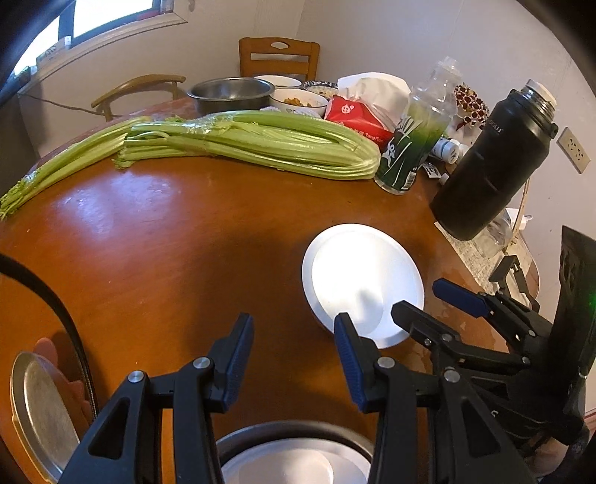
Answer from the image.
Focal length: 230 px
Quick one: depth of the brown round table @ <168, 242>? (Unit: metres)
0.216 metres

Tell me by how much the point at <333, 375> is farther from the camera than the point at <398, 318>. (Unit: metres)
0.034 metres

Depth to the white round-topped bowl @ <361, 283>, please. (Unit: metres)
0.199 metres

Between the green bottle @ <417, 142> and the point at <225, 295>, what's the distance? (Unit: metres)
0.298 metres

